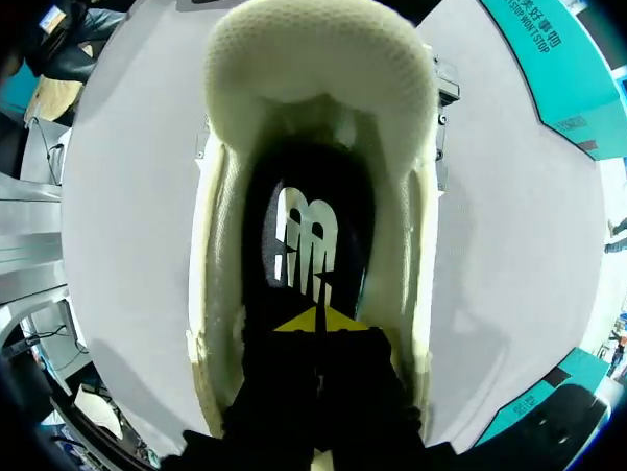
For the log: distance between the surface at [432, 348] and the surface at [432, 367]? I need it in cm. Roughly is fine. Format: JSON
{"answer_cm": 2}
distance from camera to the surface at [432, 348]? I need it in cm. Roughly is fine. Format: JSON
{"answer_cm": 15}
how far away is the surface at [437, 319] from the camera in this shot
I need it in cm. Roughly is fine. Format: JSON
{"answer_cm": 14}
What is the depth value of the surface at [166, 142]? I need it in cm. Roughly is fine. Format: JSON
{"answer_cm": 14}
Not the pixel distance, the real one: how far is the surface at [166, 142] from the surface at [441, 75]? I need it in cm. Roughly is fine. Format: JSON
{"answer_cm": 19}
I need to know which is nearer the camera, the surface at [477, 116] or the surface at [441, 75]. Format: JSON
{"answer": "surface at [441, 75]"}
